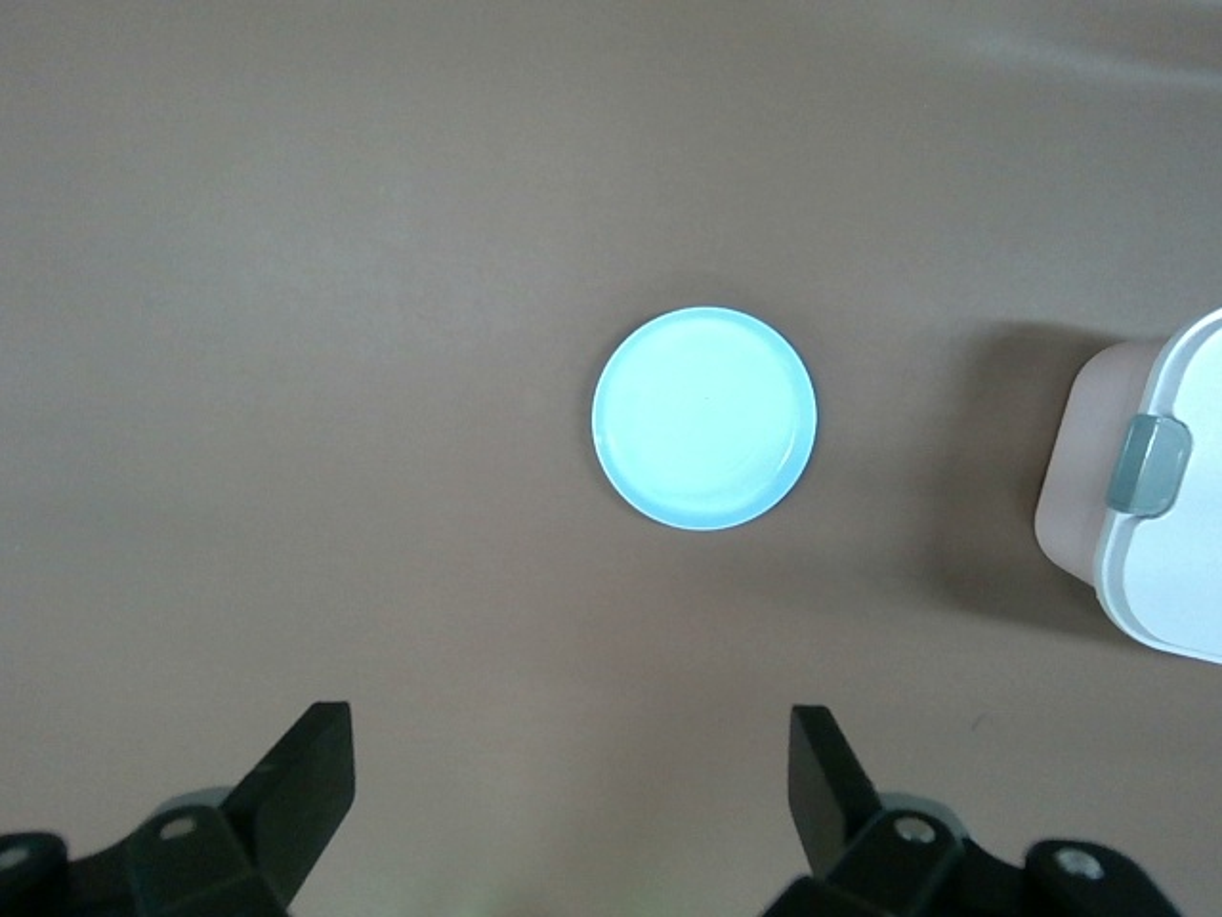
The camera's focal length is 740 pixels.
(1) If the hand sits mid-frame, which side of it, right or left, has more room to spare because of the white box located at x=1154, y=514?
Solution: left
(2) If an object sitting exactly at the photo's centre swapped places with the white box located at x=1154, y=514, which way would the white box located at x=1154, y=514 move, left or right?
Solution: left
